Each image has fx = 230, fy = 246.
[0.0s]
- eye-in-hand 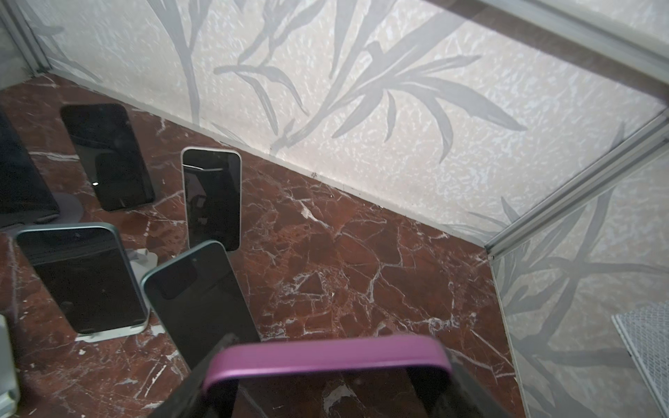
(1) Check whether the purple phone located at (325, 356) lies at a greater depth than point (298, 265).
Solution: no
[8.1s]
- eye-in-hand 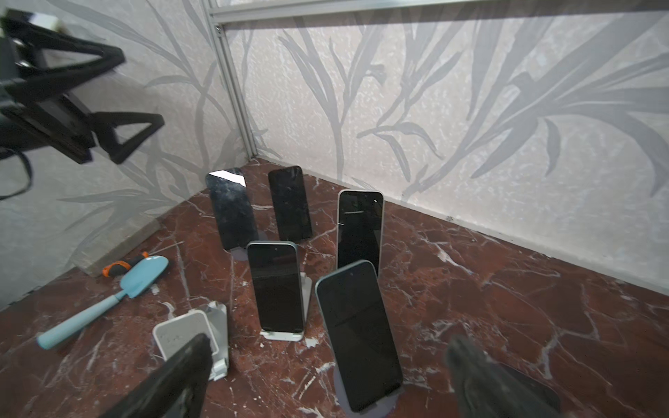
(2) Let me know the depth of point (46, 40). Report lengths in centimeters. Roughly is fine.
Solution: 21 cm
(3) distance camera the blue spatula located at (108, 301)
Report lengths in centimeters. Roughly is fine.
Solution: 44 cm
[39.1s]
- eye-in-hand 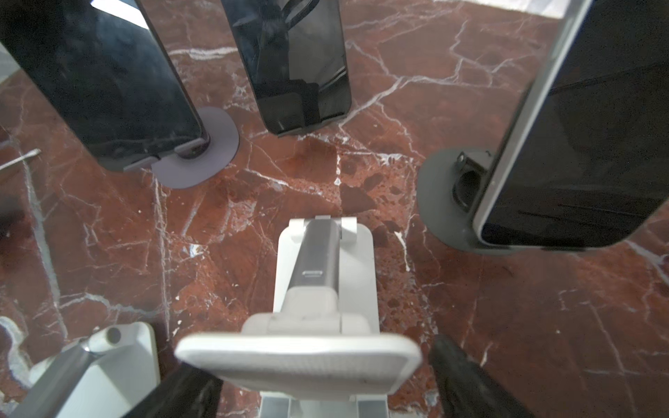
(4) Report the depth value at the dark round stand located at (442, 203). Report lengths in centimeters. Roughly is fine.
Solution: 17 cm
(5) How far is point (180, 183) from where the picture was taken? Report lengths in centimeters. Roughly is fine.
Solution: 21 cm
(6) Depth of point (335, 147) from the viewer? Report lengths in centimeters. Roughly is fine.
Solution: 21 cm
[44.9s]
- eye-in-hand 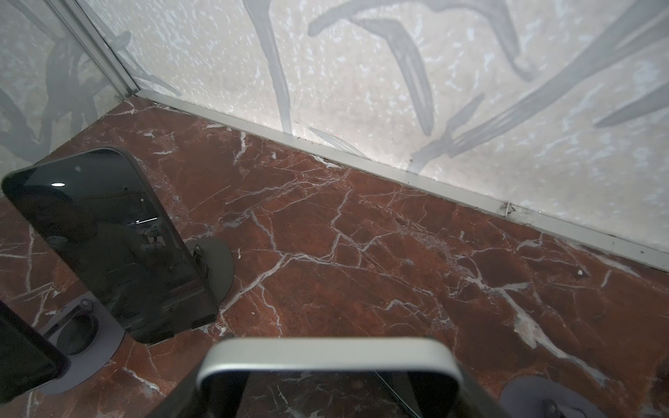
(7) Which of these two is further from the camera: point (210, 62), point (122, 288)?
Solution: point (210, 62)
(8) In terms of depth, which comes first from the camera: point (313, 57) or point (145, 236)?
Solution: point (145, 236)
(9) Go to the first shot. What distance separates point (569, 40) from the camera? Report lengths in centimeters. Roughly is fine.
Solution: 34 cm
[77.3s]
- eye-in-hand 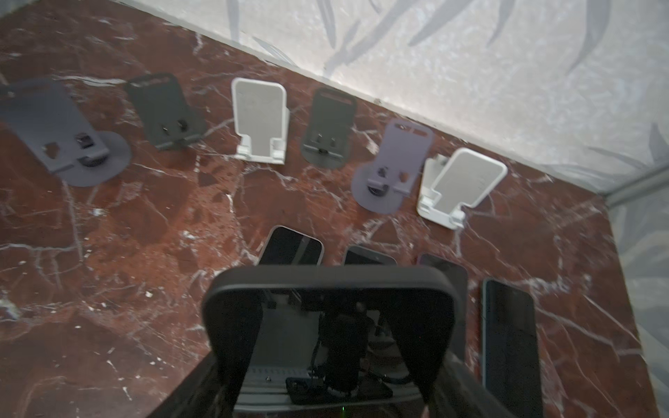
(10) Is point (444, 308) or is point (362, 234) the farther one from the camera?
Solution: point (362, 234)
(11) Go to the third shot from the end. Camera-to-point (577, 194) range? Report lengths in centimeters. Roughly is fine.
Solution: 10 cm
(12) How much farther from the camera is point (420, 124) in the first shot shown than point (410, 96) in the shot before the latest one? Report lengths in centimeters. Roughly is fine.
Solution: 21 cm
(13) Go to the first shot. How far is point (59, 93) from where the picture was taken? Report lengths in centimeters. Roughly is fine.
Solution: 52 cm
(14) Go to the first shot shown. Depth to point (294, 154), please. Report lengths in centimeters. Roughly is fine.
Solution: 59 cm
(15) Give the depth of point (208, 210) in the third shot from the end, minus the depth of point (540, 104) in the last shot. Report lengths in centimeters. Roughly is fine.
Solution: -21 cm
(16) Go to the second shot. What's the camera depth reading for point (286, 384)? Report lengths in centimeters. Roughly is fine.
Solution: 33 cm
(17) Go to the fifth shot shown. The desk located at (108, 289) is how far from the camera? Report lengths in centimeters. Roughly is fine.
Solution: 26 cm
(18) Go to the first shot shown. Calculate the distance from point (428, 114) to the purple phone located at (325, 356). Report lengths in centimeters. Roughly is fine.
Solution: 48 cm
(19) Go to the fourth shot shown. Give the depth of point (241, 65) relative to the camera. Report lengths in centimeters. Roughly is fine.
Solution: 33 cm
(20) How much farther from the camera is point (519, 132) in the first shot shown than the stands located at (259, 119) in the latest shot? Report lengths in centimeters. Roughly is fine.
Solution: 12 cm
